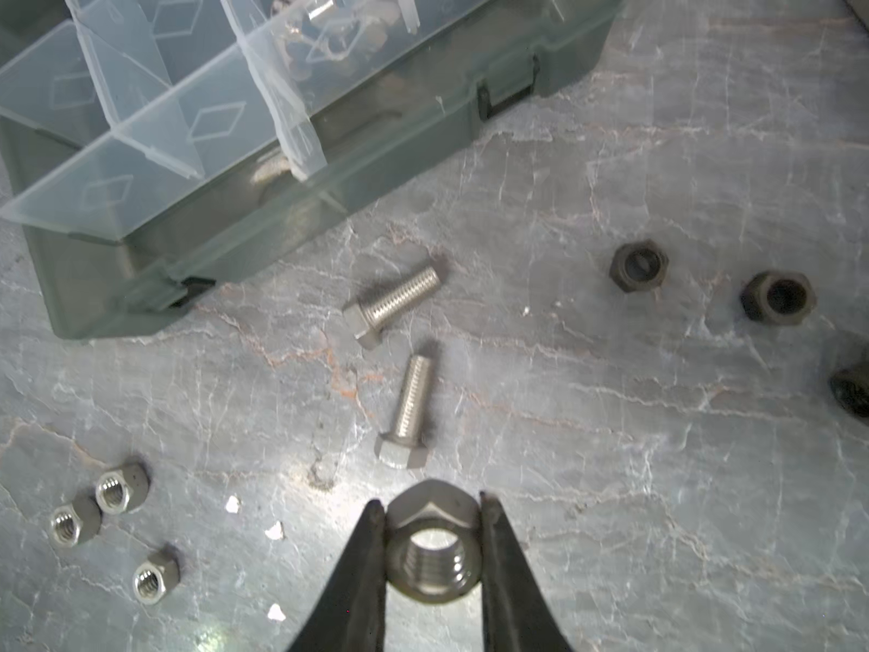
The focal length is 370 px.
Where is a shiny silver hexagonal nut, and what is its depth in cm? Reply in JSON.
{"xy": [73, 521], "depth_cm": 22.6}
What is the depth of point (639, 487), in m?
0.17
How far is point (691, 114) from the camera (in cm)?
17.6
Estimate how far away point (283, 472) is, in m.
0.21
